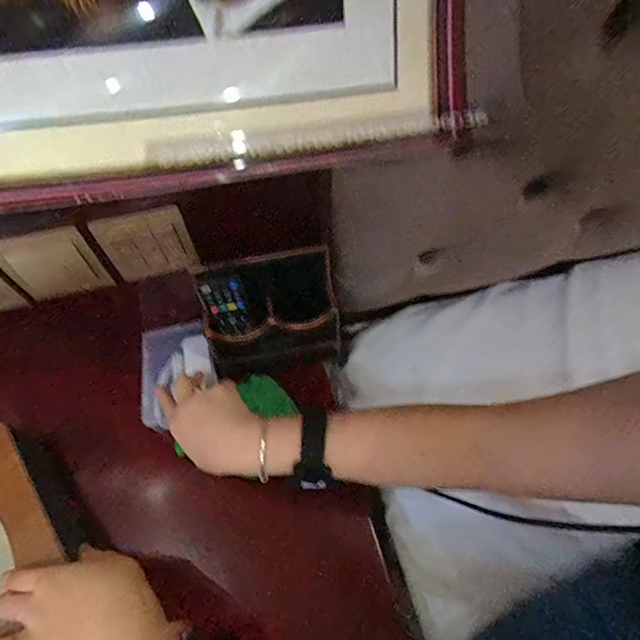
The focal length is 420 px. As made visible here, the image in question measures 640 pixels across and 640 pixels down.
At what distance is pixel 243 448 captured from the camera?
15.65 inches

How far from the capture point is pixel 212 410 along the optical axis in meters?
0.419

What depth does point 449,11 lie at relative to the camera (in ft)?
0.621

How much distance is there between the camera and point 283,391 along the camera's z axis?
53.9cm

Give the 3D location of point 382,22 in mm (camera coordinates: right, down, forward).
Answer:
(29, -137, 193)

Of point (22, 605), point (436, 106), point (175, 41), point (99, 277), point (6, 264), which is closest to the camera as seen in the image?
point (436, 106)

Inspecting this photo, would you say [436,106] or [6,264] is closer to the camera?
[436,106]

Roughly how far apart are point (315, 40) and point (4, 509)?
50.8 centimetres

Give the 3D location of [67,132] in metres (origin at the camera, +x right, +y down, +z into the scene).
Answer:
(-0.136, -0.101, 0.225)

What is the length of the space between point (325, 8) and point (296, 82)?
1.37 inches

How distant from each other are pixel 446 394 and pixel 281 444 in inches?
10.71

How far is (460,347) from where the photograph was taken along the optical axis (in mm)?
610

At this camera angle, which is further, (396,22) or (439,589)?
(439,589)

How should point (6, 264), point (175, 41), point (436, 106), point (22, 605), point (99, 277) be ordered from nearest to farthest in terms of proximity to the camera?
point (436, 106), point (175, 41), point (22, 605), point (6, 264), point (99, 277)

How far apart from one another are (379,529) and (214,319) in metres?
0.319

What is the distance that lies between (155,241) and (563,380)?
0.539m

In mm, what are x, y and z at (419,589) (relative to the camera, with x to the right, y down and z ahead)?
(113, 304, 472)

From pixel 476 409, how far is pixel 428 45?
0.980 ft

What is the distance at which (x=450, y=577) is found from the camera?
0.471 m

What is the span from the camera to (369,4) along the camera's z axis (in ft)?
0.630

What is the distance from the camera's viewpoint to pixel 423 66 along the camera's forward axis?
0.629ft

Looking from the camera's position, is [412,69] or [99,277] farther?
[99,277]

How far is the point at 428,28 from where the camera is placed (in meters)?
0.191
